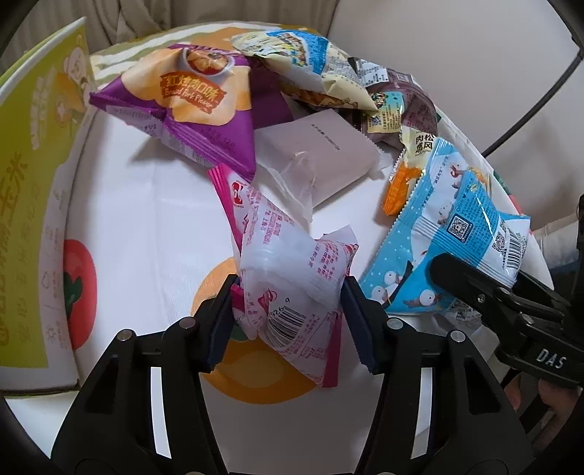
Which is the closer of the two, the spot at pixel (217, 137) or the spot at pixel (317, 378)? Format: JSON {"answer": "spot at pixel (317, 378)"}
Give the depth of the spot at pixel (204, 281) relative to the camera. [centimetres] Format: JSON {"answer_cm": 13}
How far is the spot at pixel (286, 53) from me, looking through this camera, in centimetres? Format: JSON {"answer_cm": 14}
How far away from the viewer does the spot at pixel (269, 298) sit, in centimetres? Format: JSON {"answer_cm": 9}
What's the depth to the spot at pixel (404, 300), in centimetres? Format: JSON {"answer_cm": 13}
